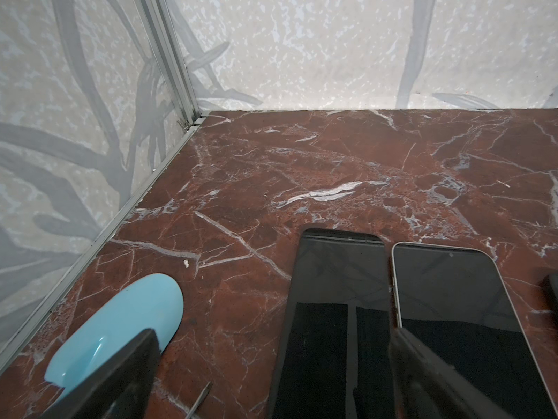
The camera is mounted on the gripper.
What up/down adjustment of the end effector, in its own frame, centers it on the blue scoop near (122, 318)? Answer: 6.0 cm down
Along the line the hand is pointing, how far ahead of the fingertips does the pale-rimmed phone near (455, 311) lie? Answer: around 4.9 cm
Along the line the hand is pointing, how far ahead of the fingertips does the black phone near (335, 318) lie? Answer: around 5.0 cm
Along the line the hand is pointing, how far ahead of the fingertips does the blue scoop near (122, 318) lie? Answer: around 5.9 cm
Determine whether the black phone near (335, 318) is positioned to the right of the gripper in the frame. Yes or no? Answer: yes
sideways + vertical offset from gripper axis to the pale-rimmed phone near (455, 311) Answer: 12.3 cm to the right; 4.1 cm down
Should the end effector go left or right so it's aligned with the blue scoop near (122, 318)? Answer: left
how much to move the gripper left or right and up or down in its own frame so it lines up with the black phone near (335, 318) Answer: 4.3 cm to the right; 4.9 cm down
